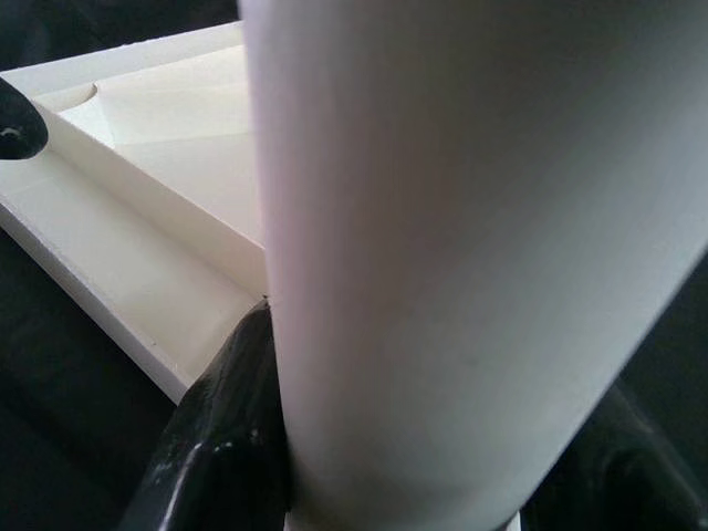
The distance between the camera and the spot at pixel (541, 298) comes out to 5.1 centimeters.
The spot at pixel (311, 124) is at a depth of 4.8 centimeters.
The spot at pixel (532, 495) lies at a distance from the spot at pixel (311, 124) of about 5.7 centimeters.
The Euclidean distance from the spot at pixel (303, 24) to the spot at pixel (282, 403) measures 4.7 centimeters.
Of the spot at pixel (331, 18) and the spot at pixel (532, 495), the shallower in depth is the spot at pixel (331, 18).
The image puts the spot at pixel (282, 403) at a depth of 6.2 centimeters.
Looking through the camera, the spot at pixel (614, 181) is about 4.4 centimeters away.
